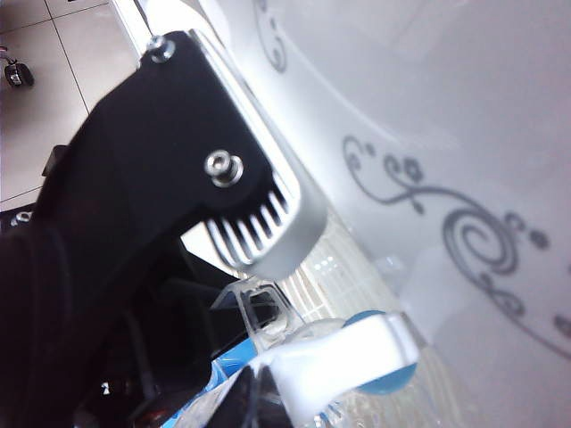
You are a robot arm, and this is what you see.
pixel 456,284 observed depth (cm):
7.1
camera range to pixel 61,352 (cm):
10.2
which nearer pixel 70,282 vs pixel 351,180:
pixel 351,180
